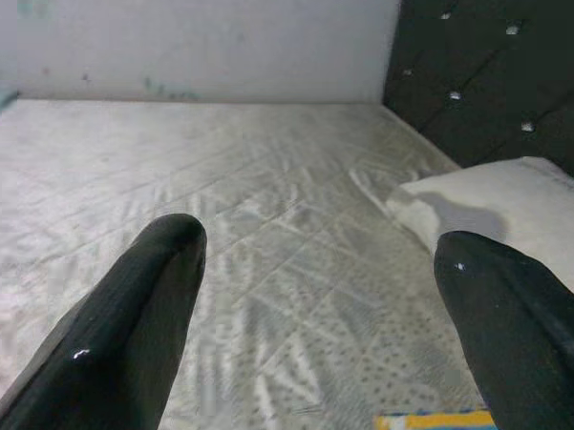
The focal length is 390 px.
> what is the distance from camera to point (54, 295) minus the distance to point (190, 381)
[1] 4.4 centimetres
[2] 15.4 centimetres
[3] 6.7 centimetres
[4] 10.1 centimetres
4
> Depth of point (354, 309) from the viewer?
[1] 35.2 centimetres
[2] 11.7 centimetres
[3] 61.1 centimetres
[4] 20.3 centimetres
3
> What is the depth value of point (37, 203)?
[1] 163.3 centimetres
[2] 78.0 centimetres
2
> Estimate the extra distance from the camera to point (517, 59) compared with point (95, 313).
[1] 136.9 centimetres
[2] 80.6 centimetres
2
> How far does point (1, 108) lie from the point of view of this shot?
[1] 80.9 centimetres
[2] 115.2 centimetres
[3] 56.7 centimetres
2
